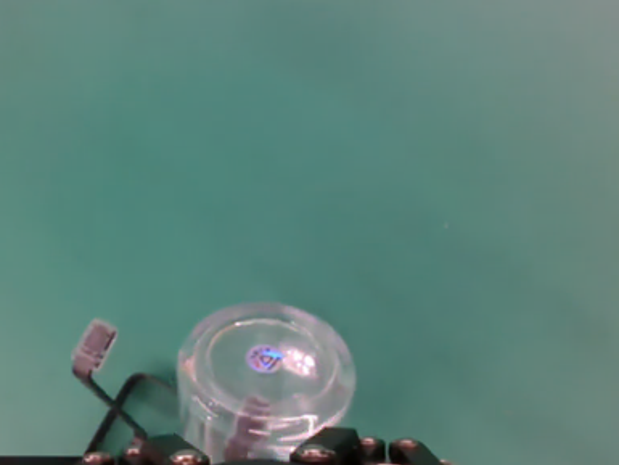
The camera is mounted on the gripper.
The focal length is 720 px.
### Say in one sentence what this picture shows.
A clear, round, cup-like object sits on a plain green surface near the dark parts of a gripper at the bottom edge.

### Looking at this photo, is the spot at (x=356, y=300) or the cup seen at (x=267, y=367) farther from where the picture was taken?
the spot at (x=356, y=300)

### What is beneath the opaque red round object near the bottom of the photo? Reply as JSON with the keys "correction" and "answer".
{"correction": "The round object is clear and see-through, not opaque red.", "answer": "a green surface"}

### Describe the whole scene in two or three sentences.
A plain green surface fills most of the view, and its upper part is empty. Near the bottom stands a transparent round object with a small bluish-purple mark and a bright reflection on its top. Black gripper parts with metallic screw-like fittings run along the bottom edge, with a thin black bent piece ending in a pale greyish-pink tip to the left.

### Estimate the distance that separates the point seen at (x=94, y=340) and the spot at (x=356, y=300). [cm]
about 18.5 cm

